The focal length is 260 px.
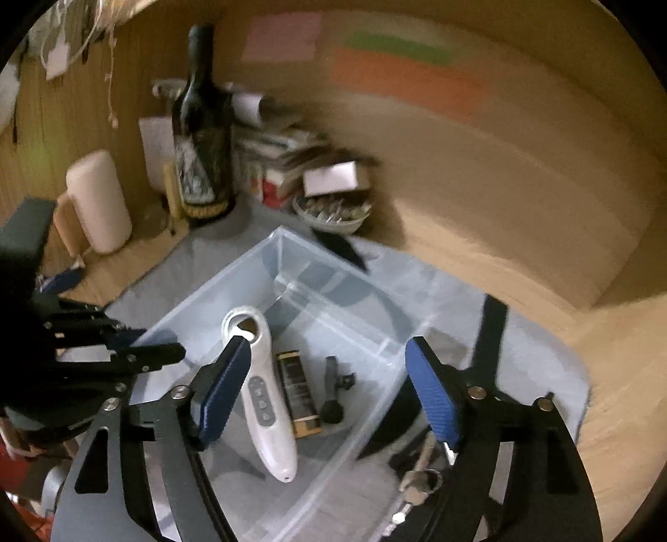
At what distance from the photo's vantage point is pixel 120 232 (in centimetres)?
29.5

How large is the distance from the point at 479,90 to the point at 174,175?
433 millimetres

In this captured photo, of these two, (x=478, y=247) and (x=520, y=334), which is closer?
(x=520, y=334)

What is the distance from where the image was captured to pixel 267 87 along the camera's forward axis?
0.333 metres

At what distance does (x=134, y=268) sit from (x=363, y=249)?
0.321 meters

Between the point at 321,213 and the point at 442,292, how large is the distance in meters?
0.185

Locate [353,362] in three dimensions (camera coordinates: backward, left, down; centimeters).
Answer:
(-23.5, -2.5, 8.0)

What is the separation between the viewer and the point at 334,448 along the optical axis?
178 millimetres

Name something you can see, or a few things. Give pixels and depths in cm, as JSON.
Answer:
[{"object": "gold cap", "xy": [298, 394], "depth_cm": 19.4}]

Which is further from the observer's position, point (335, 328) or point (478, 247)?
point (478, 247)

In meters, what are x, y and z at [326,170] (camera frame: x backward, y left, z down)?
(-0.307, 0.001, -0.136)

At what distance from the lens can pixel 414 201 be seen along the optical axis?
0.347 m

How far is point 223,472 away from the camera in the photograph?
149mm

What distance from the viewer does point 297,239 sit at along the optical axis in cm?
23.2

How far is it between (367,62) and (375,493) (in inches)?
18.40

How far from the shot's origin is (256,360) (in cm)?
19.2

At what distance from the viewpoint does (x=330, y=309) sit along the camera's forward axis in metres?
0.261

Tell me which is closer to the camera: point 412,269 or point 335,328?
point 335,328
